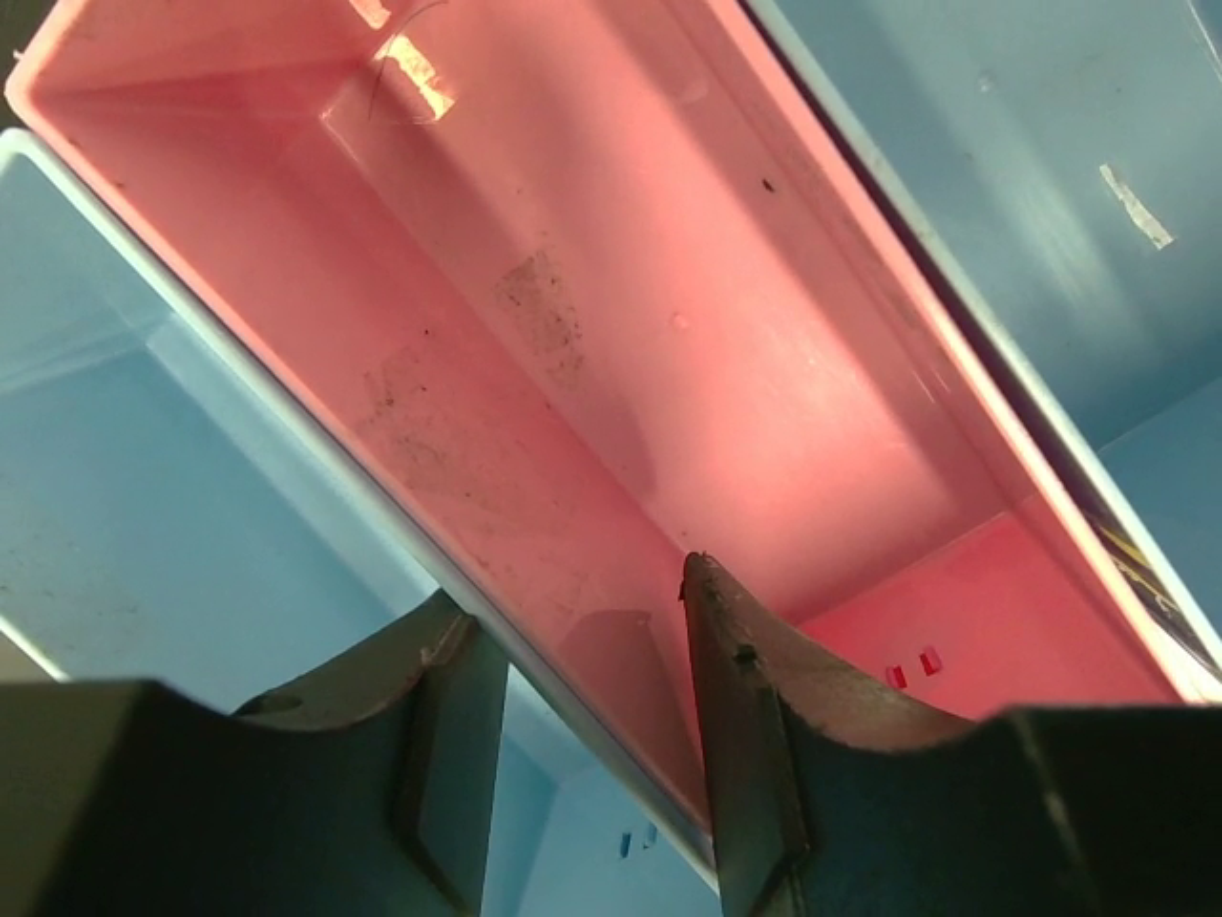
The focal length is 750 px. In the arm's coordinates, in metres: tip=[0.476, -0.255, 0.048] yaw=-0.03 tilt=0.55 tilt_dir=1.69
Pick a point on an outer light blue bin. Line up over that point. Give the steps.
Outer light blue bin: pixel (193, 543)
Spot straight below the gripper: (604, 562)
Offset right in the picture ≈ -0.098 m
Offset up in the picture ≈ -0.008 m (measured in the arm's xy plane; from this camera angle, the point appears above the landing spot)
Picture right, in the arm's axes = (cos(yaw), sin(yaw)) = (cos(-0.03), sin(-0.03)) = (1.000, -0.030)
Picture up, in the arm's axes = (-sin(yaw), cos(yaw)) = (0.030, 1.000)
Move = offset right · picture right + offset up · picture up = -0.098 · (1.000, -0.030) + (-0.008) · (0.030, 1.000) = (-0.098, -0.005) m
Target = tip + move = (0.476, -0.255) + (-0.098, -0.005) = (0.378, -0.260) m
Length of the move = √((-0.098)² + (-0.005)²) = 0.098 m
Lined up before moving (within 0.02 m)? 0.098 ≥ 0.02, so no
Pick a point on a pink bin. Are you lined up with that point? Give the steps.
Pink bin: pixel (554, 247)
Spot straight below the gripper: (604, 562)
Offset right in the picture ≈ -0.015 m
Offset up in the picture ≈ 0.059 m
Picture right, in the arm's axes = (cos(yaw), sin(yaw)) = (cos(-0.03), sin(-0.03)) = (1.000, -0.030)
Picture up, in the arm's axes = (-sin(yaw), cos(yaw)) = (0.030, 1.000)
Move = offset right · picture right + offset up · picture up = -0.015 · (1.000, -0.030) + 0.059 · (0.030, 1.000) = (-0.013, 0.059) m
Target = tip + move = (0.476, -0.255) + (-0.013, 0.059) = (0.463, -0.196) m
Length of the move = √((-0.013)² + 0.059²) = 0.060 m
Lined up (within 0.02 m)? 0.060 ≥ 0.02, so no
